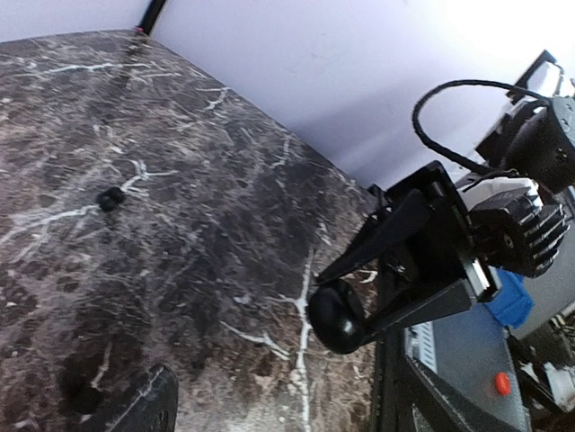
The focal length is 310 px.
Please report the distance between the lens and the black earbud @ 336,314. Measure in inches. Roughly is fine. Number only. 6
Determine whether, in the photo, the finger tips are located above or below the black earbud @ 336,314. below
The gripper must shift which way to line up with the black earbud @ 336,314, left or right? right
